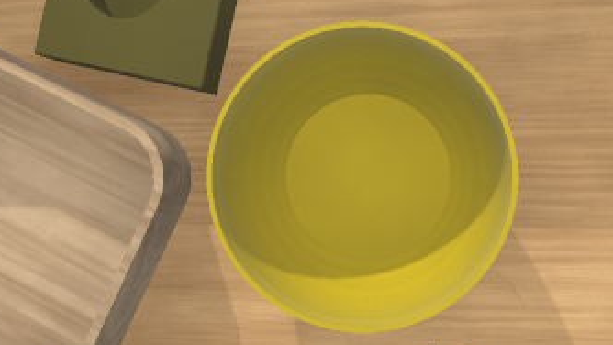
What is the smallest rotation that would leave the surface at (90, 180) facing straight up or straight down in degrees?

0

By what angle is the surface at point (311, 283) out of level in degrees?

68

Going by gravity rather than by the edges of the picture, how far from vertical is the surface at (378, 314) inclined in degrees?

7

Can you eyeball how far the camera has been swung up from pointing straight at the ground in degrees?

8

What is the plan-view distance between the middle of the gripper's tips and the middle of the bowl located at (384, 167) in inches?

1.8

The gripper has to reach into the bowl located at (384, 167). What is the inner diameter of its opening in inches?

3.3

